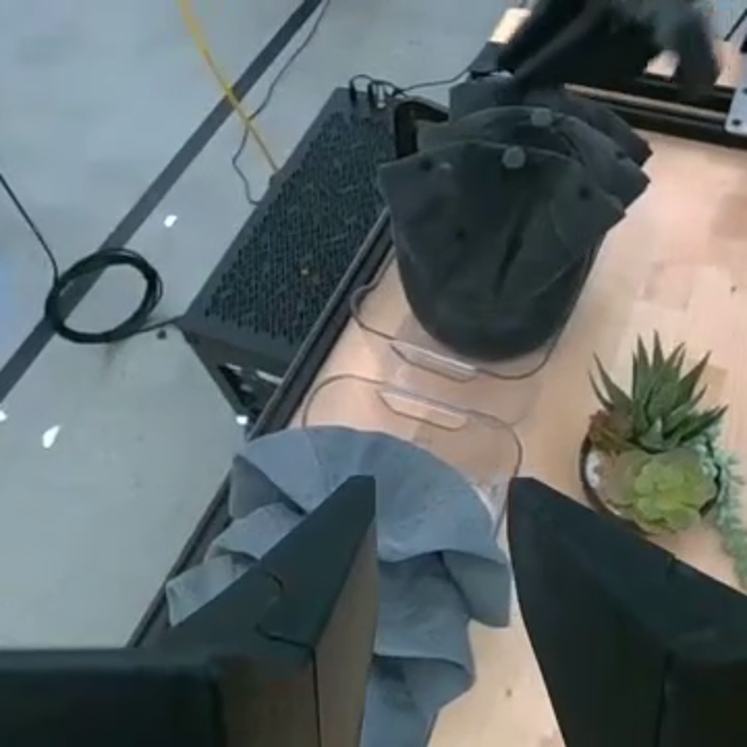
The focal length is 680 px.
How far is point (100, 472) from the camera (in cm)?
162.3
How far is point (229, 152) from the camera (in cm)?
222.0
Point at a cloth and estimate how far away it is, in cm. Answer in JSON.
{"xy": [445, 573], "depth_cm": 39.3}
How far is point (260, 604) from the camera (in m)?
0.07
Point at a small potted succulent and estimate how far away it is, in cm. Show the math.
Position in the image: (662, 480)
Edges: (585, 494), (734, 456)
Size in pixels = √((734 - 585)² + (494 - 456)²) = 154 px
Physical size ≈ 11.0 cm
Depth = focal length · physical size / size in pixels = 680 · 11.0 / 154 = 48.6 cm
